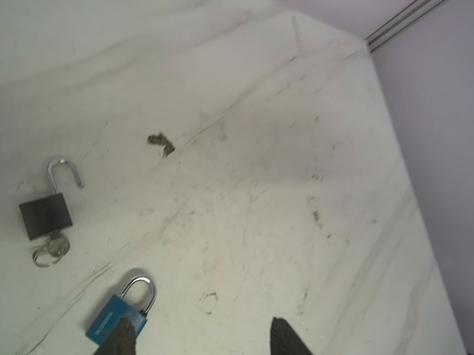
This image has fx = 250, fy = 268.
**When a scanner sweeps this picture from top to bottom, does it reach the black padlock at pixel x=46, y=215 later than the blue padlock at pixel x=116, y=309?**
No.

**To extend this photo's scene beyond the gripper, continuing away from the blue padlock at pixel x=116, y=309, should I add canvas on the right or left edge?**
Right.

